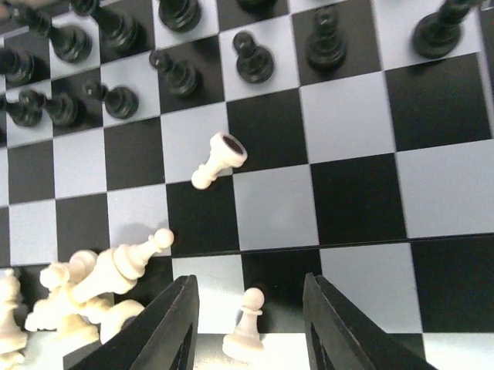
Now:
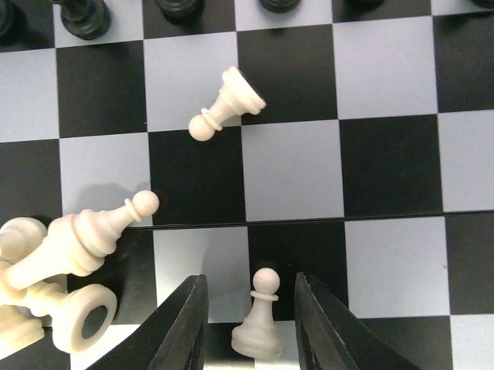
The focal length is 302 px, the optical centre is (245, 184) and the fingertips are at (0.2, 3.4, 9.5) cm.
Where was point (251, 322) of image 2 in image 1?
[239, 332]
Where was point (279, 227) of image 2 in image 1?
[265, 255]
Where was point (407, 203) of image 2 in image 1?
[374, 231]
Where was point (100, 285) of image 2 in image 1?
[134, 301]
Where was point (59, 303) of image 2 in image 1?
[105, 313]
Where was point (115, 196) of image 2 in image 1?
[144, 233]
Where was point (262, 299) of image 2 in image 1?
[249, 313]
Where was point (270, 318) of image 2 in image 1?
[255, 330]
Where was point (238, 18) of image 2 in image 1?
[226, 92]
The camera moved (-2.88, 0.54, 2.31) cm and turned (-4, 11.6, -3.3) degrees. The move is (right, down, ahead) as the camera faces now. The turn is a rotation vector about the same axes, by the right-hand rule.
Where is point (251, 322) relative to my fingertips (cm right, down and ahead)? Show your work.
In image 1: (239, 332)
Lens distortion: small
Without the rotation = (239, 332) rotated by (4, -11.6, 3.3) degrees = (170, 308)
Shift in x = 170 − 251 = -81 px
Pixels from centre = 170 − 245 = -75 px
Depth = (focal length × move right − pixels from centre × move ahead) ÷ shift = (302 × (-2.88) − (-75) × 2.31) ÷ (-81) = (-869.76 − (-173.25)) ÷ (-81) = -696.51 ÷ (-81) = 8.6 cm
Right of the camera = (x − centre x) × depth ÷ focal length = (251 − 245) × 8.6 ÷ 302 = 0.2 cm
Down from the camera = (y − centre y) × depth ÷ focal length = (322 − 184) × 8.6 ÷ 302 = 3.9 cm
Offset = (right, down, depth) − fingertips = (0.2, 3.9, 8.6) − (0.2, 3.4, 9.5) = (0.0, 0.5, -0.9) cm
Would the fingertips close on that exact spot? yes
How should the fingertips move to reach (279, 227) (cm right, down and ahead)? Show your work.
In image 1: (265, 255)
Lens distortion: small
Without the rotation = (265, 255) rotated by (4, -11.6, 3.3) degrees = (200, 233)
Shift in x = 200 − 279 = -79 px
Pixels from centre = 200 − 245 = -45 px
Depth = (focal length × move right − pixels from centre × move ahead) ÷ shift = (302 × (-2.88) − (-45) × 2.31) ÷ (-79) = (-869.76 − (-103.95)) ÷ (-79) = -765.81 ÷ (-79) = 9.7 cm
Right of the camera = (x − centre x) × depth ÷ focal length = (279 − 245) × 9.7 ÷ 302 = 1.1 cm
Down from the camera = (y − centre y) × depth ÷ focal length = (227 − 184) × 9.7 ÷ 302 = 1.4 cm
Offset = (right, down, depth) − fingertips = (1.1, 1.4, 9.7) − (0.2, 3.4, 9.5) = (0.9, -2.0, 0.2) cm
Would the fingertips close on that exact spot? maybe
